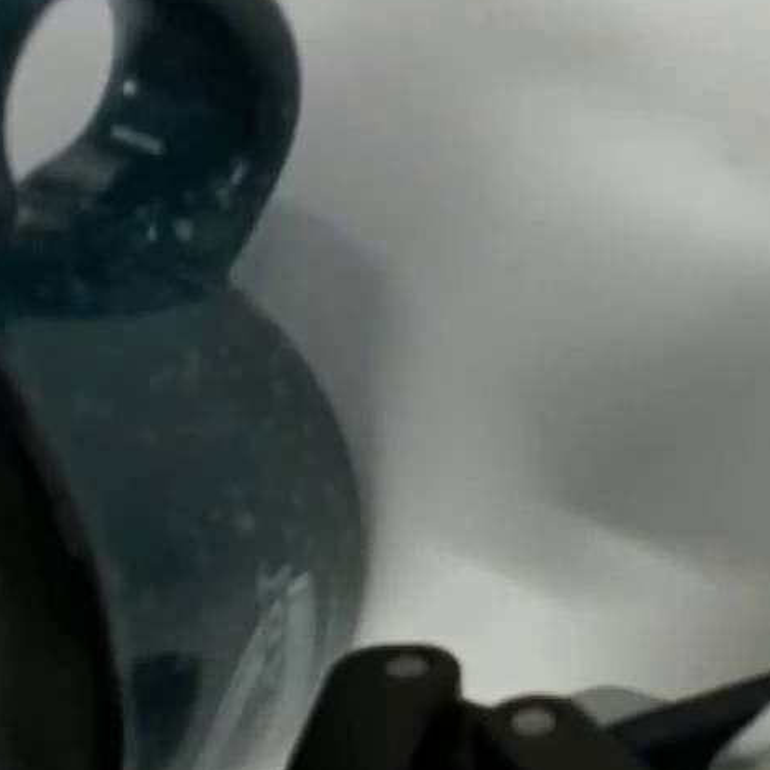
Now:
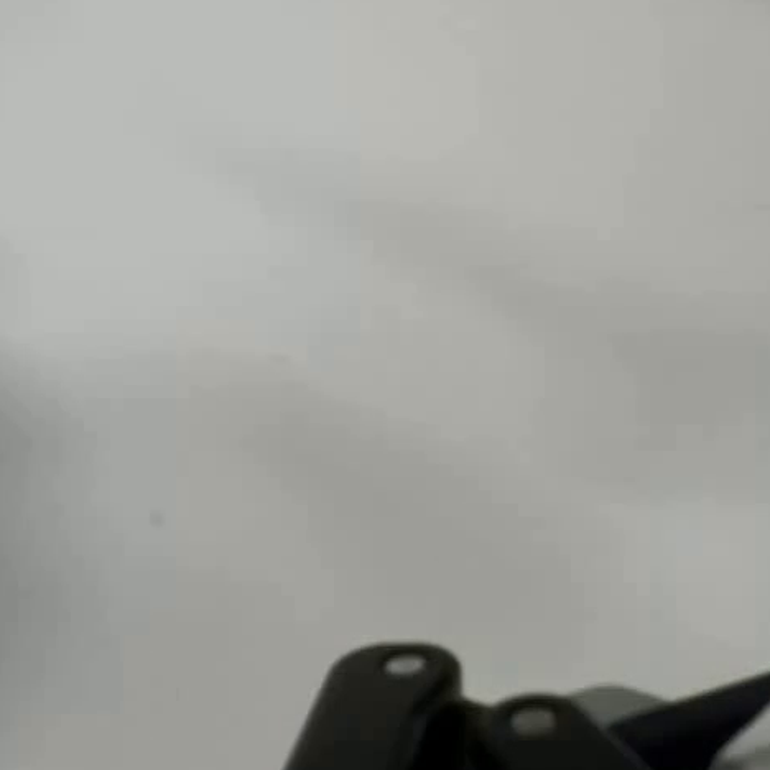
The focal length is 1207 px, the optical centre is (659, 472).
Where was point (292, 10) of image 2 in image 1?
out of view
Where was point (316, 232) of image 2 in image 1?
out of view
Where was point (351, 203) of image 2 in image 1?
out of view
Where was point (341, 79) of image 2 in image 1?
out of view
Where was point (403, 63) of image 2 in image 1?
out of view
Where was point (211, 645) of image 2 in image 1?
out of view
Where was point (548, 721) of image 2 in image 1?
on the gripper
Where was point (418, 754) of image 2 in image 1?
on the gripper
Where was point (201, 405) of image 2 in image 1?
out of view
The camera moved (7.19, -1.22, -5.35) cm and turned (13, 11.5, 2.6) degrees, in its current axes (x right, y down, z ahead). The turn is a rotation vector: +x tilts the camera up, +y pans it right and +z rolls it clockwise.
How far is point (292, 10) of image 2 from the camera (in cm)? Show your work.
Same point in image 1: out of view, so can't triangulate
Depth ≈ 24.6 cm
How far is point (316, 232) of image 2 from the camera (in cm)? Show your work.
Same point in image 1: out of view, so can't triangulate
Depth ≈ 24.2 cm
